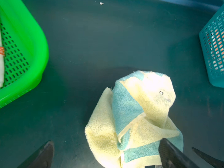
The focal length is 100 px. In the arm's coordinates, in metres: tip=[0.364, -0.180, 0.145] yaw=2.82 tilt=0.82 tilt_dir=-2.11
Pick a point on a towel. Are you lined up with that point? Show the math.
Towel: at (136, 110)
Spot straight below the gripper: (93, 130)
Error right in the image ~ 0.074 m
Error up in the image ~ 0.030 m
Image right, in the arm's axes = (cos(yaw), sin(yaw)) = (cos(2.82), sin(2.82)) = (-0.949, 0.316)
Image up, in the arm's axes = (-sin(yaw), cos(yaw)) = (-0.316, -0.949)
Move = error right * image right + error up * image up = 0.074 * (-0.949, 0.316) + 0.030 * (-0.316, -0.949) = (-0.080, -0.005) m
Target = tip + move = (0.364, -0.180) + (-0.080, -0.005) = (0.284, -0.185) m
Length of the move = sqrt((-0.080)**2 + (-0.005)**2) = 0.080 m
Lined up (within 0.02 m)? 0.080 >= 0.02, so no
